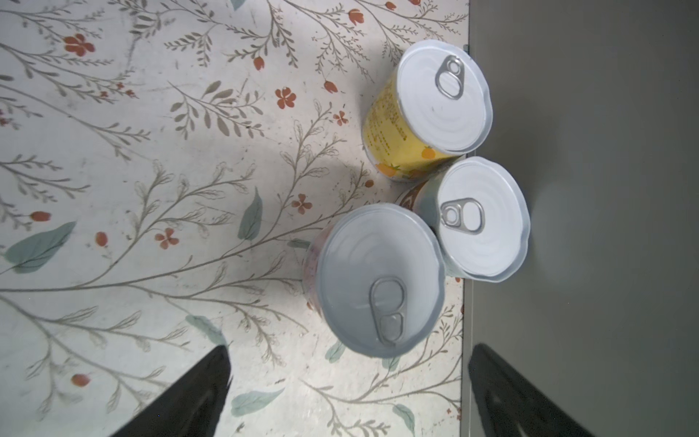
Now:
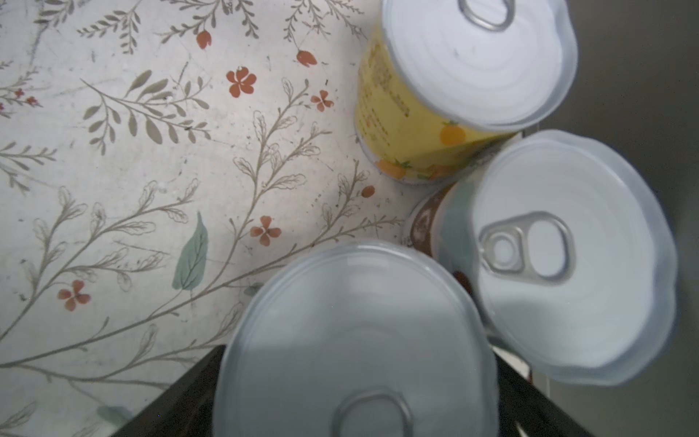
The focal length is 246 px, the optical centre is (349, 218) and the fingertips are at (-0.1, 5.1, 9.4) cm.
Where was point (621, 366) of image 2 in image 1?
[502, 275]
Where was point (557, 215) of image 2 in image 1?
[478, 200]
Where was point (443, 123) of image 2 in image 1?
[425, 146]
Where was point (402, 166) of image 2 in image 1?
[394, 168]
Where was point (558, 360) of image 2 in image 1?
[475, 271]
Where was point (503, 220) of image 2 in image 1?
[452, 200]
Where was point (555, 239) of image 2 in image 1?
[476, 212]
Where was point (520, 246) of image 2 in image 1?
[459, 214]
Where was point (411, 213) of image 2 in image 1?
[397, 199]
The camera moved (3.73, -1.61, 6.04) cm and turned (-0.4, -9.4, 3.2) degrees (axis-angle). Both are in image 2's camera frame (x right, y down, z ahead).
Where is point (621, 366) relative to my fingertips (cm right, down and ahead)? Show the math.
Same point in image 1: (502, 275)
Lens distortion: small
Without the rotation = (502, 275) rotated by (0.4, 9.4, -3.2) degrees = (568, 270)
Parallax in y = 270 − 366 = -96 px
Pixels from centre = 270 − 218 = 52 px
Depth = (focal length × move down − pixels from centre × move ahead) / parallax = (246 × (-1.61) − 52 × 6.04) / (-96) = (-396.06 − 314.08) / (-96) = -710.14 / (-96) = 7.4 cm
Right of the camera ≈ 8.2 cm
Down from the camera ≈ 4.2 cm
From the fingertips = (right, down, depth) − fingertips = (8.2, 4.2, 7.4) − (-0.1, 5.1, 9.4) = (8.3, -0.9, -2.0) cm
Between the fingers? no
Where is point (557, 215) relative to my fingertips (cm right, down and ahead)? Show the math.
Same point in image 1: (478, 200)
Lens distortion: small
Without the rotation = (478, 200) rotated by (0.4, 9.4, -3.2) degrees = (533, 187)
Parallax in y = 187 − 215 = -28 px
Pixels from centre = 187 − 218 = -31 px
Depth = (focal length × move down − pixels from centre × move ahead) / parallax = (246 × (-1.61) − (-31) × 6.04) / (-28) = (-396.06 − (-187.24)) / (-28) = -208.82 / (-28) = 7.5 cm
Right of the camera = (x − centre x) × depth / focal length = (557 − 349) × 7.5 / 246 = 6.3 cm
Down from the camera = (y − centre y) × depth / focal length = (215 − 218) × 7.5 / 246 = -0.1 cm
From the fingertips = (right, down, depth) − fingertips = (6.3, -0.1, 7.5) − (-0.1, 5.1, 9.4) = (6.4, -5.2, -1.9) cm
Between the fingers? no
